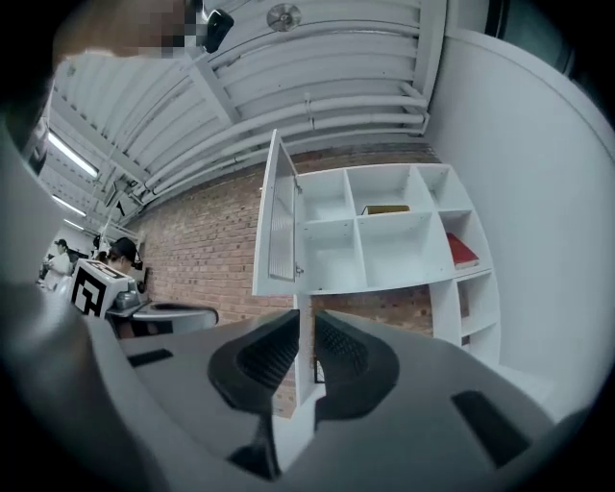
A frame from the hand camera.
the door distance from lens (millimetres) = 493
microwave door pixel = no microwave door in view
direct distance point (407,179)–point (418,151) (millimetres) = 747
